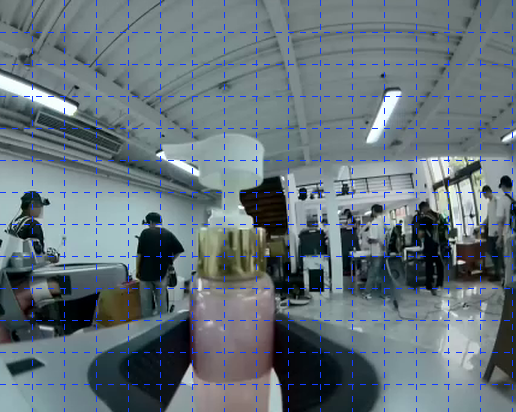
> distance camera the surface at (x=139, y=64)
1.31 metres
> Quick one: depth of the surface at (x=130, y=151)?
2.77 metres
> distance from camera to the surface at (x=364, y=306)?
2.57 metres
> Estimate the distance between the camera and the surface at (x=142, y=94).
1.68 metres
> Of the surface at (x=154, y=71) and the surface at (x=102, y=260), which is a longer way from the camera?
The surface at (x=102, y=260)
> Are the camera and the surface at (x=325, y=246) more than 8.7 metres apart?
No
